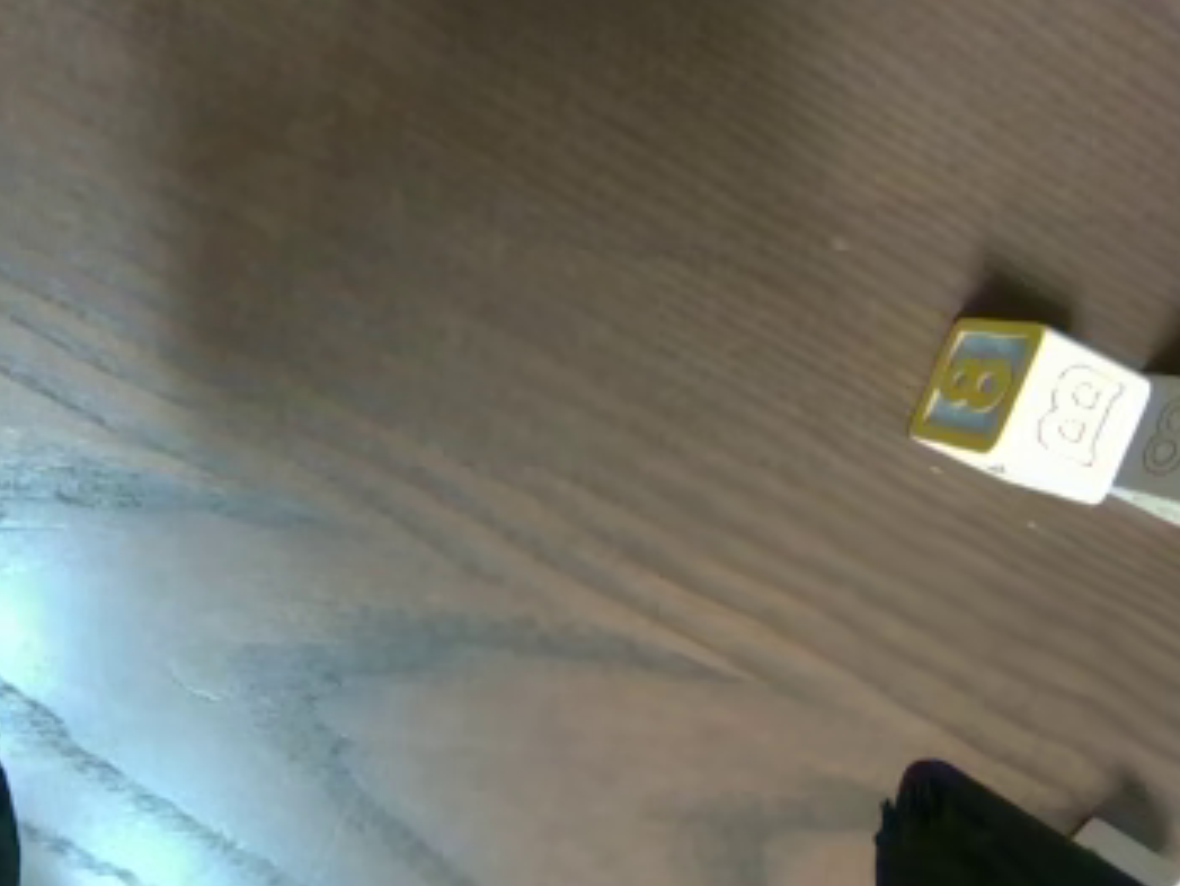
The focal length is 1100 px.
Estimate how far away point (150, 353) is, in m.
0.21
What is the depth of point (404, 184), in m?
0.22
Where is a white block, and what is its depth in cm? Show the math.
Location: (1032, 404)
Endpoints: (1001, 478), (1062, 335)
Size in the image = √((1062 − 1001)² + (478 − 335)²) = 155 px
Real size ≈ 3.2 cm
Depth = focal length × real size ÷ size in the image = 1100 × 3.2 ÷ 155 = 22.7 cm
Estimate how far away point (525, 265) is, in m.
0.23
